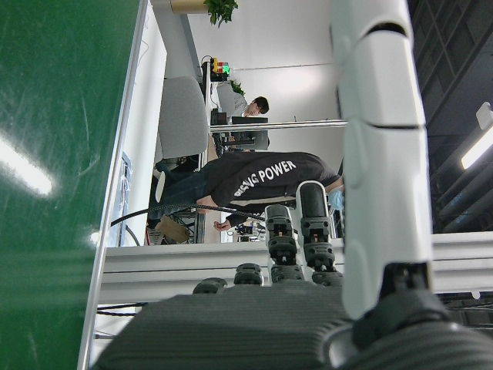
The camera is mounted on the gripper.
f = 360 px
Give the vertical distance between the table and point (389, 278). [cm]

15.9

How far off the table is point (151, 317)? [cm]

10.9

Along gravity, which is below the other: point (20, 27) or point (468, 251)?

point (20, 27)

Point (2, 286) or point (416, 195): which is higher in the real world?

point (416, 195)

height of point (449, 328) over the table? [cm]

16.6

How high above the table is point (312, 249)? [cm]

16.3

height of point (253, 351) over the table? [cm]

13.3

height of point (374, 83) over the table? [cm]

16.0

